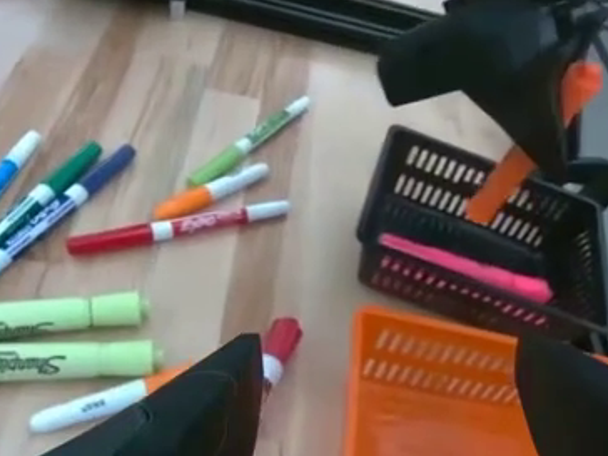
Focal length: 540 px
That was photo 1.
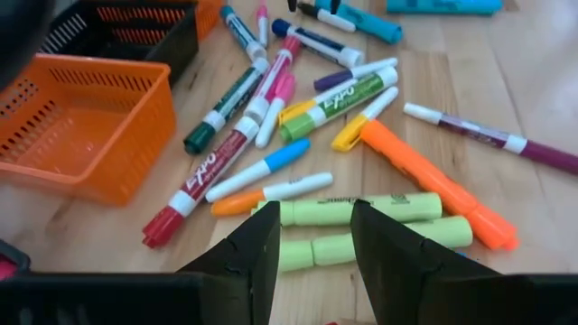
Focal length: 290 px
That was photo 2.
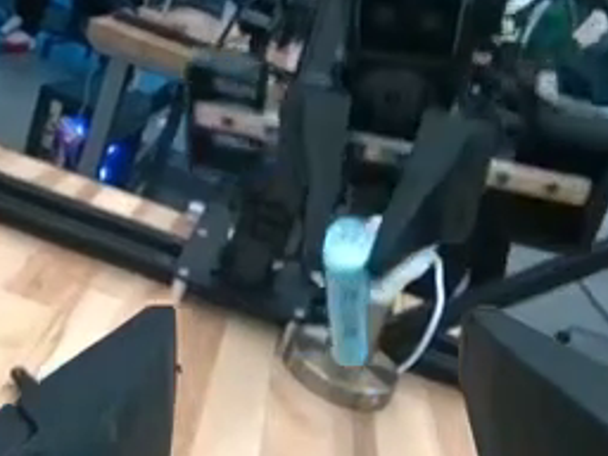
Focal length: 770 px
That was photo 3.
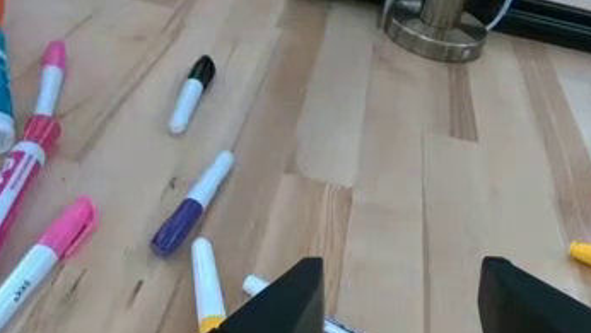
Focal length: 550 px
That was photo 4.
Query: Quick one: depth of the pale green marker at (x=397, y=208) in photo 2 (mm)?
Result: About 182 mm.
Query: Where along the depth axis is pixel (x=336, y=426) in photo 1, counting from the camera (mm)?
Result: Around 278 mm.
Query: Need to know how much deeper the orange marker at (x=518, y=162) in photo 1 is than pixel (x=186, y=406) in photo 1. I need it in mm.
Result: About 228 mm further away.
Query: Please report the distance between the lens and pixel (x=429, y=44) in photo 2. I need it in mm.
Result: Around 303 mm.
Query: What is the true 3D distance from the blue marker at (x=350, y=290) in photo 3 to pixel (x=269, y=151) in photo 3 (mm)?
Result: ~101 mm
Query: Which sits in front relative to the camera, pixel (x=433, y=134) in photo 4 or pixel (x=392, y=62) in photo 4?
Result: Pixel (x=433, y=134) in photo 4, it seems.
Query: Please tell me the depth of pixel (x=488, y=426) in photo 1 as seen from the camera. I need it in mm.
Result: 292 mm or so.
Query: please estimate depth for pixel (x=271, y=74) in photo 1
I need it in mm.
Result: 463 mm, roughly.
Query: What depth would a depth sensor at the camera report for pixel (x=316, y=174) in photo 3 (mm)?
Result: That's 304 mm.
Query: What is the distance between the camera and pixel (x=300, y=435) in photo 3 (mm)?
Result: I'd estimate 544 mm.
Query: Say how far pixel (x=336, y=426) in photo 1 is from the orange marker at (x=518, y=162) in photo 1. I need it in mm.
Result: It's about 177 mm.
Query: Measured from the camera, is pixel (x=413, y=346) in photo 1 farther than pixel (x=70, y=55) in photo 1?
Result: No.
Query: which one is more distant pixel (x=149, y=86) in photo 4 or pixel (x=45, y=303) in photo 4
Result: The farther one is pixel (x=149, y=86) in photo 4.
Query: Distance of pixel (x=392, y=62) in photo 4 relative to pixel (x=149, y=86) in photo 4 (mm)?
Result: approx 203 mm
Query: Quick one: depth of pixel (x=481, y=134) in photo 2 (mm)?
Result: 220 mm or so.
